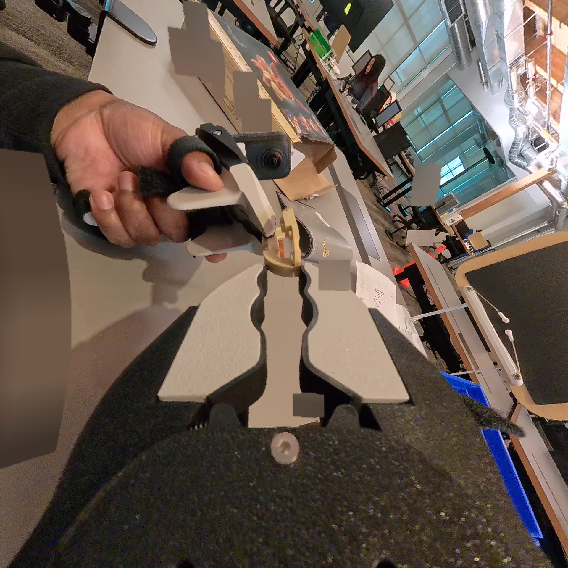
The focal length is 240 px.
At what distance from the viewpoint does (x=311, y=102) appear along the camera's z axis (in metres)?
3.19

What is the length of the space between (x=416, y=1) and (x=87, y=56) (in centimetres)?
692.2

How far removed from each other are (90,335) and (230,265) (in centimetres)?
15.9

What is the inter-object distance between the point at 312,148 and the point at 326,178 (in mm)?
95

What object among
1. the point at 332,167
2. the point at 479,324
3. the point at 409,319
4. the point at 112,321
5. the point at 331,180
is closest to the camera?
the point at 112,321

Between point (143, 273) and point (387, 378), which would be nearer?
point (387, 378)

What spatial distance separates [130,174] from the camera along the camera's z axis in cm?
17.0

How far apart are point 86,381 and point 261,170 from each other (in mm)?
242

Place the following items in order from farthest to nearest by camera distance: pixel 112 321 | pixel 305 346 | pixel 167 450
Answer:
pixel 112 321 > pixel 305 346 > pixel 167 450

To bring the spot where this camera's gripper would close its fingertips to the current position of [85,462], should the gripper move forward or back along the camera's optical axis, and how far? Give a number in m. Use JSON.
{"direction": "back", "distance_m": 0.094}

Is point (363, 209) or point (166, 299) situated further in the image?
point (363, 209)

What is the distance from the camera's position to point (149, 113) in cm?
17.6

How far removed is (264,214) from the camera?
147 mm

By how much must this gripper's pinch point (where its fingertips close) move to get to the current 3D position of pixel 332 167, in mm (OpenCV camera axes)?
(162, -374, 643)

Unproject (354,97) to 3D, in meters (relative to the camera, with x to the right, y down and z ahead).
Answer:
(0.937, -2.491, 3.177)

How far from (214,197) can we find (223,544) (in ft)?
0.50

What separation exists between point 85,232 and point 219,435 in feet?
0.77

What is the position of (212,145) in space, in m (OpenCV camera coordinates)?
(-0.053, -0.101, 0.175)

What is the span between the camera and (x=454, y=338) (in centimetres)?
147.4

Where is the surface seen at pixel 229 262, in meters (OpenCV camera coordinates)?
(-0.070, -0.027, 0.304)

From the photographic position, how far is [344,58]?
4.20 m

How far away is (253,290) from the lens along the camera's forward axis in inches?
4.09

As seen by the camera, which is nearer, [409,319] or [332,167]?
[409,319]

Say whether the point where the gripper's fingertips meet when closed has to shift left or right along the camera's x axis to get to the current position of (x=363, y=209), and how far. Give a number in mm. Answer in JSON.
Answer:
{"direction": "right", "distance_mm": 275}

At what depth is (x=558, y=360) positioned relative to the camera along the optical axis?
441 mm

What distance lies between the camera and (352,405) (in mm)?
63

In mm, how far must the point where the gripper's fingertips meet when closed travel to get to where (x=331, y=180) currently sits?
662
